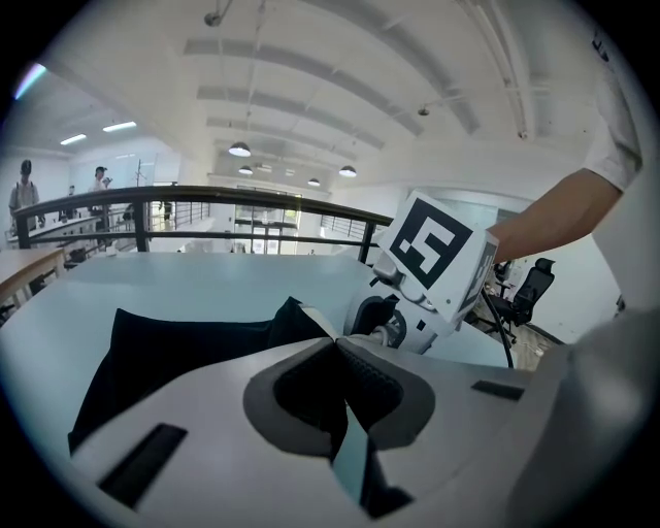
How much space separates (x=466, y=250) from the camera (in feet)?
0.28

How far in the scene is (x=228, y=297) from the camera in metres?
0.32

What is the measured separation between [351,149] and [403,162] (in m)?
1.97

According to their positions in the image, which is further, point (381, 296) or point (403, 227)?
point (381, 296)

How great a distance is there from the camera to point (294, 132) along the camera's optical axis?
418.7 centimetres

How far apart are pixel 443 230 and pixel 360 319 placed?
142 mm

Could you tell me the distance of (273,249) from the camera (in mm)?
8032

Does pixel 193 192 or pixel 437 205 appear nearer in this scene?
pixel 437 205

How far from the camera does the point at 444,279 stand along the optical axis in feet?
0.32

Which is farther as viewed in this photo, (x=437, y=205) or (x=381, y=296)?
(x=381, y=296)

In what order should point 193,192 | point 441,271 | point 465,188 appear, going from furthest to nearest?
point 465,188
point 193,192
point 441,271

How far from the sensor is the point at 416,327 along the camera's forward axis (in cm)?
13.9

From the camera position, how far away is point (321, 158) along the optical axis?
5668 millimetres

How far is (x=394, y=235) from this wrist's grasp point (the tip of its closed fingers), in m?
0.10

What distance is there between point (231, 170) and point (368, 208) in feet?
18.12

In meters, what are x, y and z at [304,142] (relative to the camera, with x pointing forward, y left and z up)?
(4.509, 0.950, 4.070)

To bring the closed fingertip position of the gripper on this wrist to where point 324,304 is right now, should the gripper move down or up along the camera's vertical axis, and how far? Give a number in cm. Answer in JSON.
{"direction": "down", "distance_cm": 5.2}

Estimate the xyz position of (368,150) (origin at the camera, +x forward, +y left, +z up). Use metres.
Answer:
(4.713, -1.257, 3.942)

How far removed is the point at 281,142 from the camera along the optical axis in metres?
4.67

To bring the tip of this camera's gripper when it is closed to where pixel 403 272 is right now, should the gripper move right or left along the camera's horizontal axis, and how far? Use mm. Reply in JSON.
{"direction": "right", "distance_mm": 53}

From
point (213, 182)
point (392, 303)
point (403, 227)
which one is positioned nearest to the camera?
point (403, 227)

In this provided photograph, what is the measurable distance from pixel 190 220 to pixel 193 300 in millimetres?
5832

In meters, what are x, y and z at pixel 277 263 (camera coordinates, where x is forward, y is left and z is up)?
(0.585, 0.212, -0.004)

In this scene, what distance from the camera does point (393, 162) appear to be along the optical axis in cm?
436.6

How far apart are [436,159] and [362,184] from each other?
2784 mm

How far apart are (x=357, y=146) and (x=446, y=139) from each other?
285.0 cm

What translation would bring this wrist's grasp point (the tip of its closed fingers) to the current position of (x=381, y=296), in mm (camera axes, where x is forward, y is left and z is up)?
(65, -48, 14)
